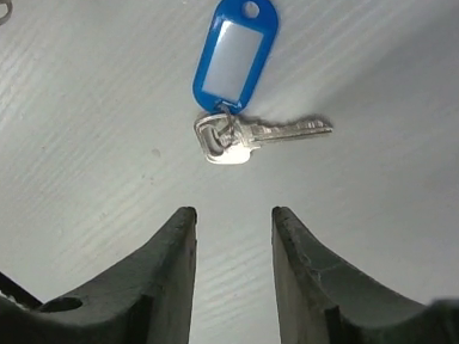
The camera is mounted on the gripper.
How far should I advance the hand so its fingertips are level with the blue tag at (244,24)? 52 mm.
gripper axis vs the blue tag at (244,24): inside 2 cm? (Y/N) N.
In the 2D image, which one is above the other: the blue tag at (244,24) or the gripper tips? The blue tag at (244,24).
